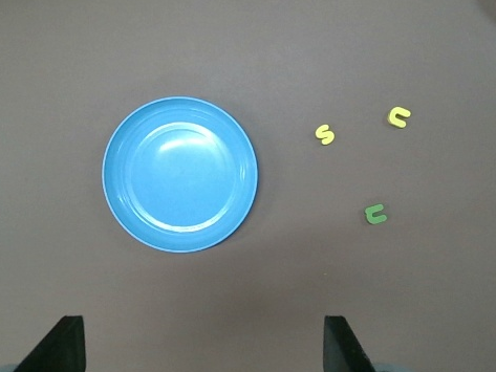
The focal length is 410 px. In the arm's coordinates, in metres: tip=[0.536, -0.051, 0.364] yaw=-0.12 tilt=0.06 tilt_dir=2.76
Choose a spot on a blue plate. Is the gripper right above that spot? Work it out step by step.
Blue plate: pixel (181, 174)
Where the gripper would land: (240, 199)
Gap right in the image: about -0.076 m
Gap up in the image: about 0.032 m
Image right, in the arm's axes = (cos(yaw), sin(yaw)) = (cos(-0.12), sin(-0.12)) = (0.993, -0.120)
Image up, in the arm's axes = (-sin(yaw), cos(yaw)) = (0.120, 0.993)
Move = gap right * image right + gap up * image up = -0.076 * (0.993, -0.120) + 0.032 * (0.120, 0.993) = (-0.072, 0.041) m
Goal = tip + move = (0.536, -0.051) + (-0.072, 0.041) = (0.464, -0.010) m
Distance to move = sqrt((-0.072)^2 + 0.041^2) = 0.083 m
Lined up (within 0.02 m)? 0.083 >= 0.02, so no
